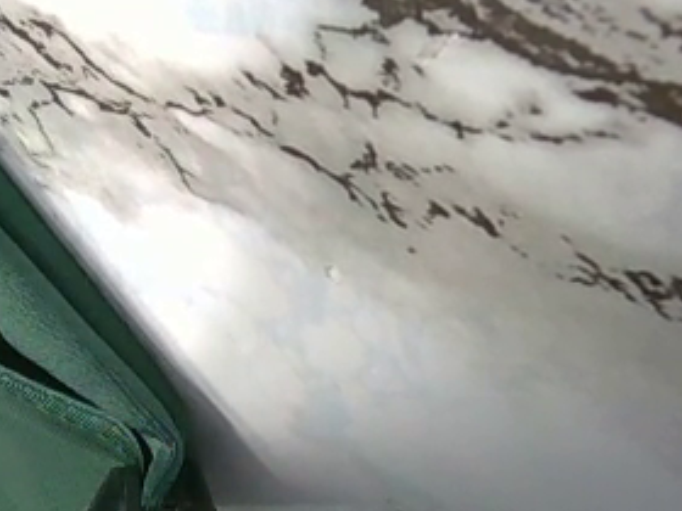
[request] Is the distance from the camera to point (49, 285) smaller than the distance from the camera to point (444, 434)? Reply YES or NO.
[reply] NO
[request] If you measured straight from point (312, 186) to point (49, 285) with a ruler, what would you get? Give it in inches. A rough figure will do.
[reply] 2
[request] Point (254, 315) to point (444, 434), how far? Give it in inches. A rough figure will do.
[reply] 1
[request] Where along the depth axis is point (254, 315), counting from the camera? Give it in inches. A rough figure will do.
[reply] 4
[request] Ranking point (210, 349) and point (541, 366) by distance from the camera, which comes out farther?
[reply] point (210, 349)
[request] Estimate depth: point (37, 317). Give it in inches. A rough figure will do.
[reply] 5
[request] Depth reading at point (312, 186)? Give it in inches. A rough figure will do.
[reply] 3
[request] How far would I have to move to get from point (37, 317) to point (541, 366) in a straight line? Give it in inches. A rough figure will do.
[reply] 3
